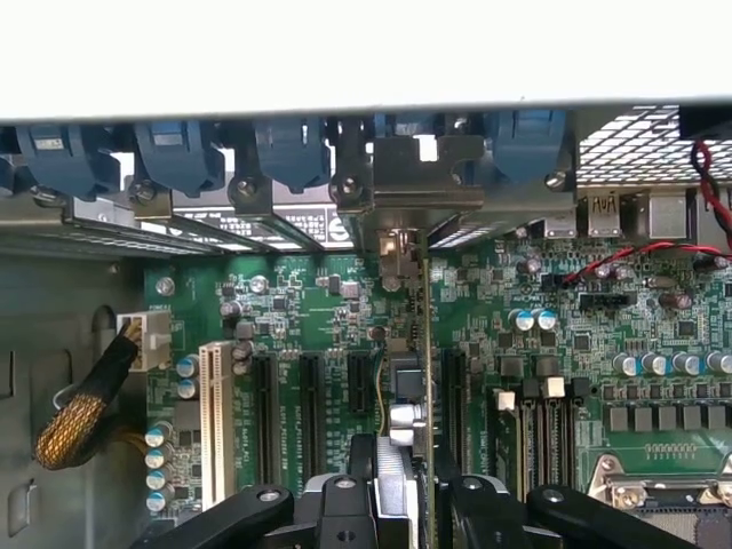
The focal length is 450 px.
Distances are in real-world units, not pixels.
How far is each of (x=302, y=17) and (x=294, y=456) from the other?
18.5cm

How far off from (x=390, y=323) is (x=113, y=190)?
132 millimetres

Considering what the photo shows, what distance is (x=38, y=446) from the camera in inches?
5.19

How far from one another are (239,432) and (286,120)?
161mm

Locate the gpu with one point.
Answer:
(399,412)

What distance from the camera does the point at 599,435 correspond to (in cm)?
19.5

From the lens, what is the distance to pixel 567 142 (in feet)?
0.295

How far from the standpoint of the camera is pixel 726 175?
153mm

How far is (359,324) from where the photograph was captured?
198 millimetres

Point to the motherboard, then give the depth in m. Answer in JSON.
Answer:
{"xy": [595, 344], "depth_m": 0.196}

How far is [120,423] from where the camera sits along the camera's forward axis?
186mm

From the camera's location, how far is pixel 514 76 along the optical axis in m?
0.047

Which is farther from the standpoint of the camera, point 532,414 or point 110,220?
point 532,414

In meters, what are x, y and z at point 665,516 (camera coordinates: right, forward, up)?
(0.130, 0.193, -0.103)

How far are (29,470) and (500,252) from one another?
0.190 m

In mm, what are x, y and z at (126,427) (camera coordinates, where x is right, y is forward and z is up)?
(-102, 190, -63)

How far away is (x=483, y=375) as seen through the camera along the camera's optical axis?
0.646 ft

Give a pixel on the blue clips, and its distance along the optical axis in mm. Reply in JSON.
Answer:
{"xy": [182, 156], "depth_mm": 77}

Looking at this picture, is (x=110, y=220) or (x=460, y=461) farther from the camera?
(x=460, y=461)
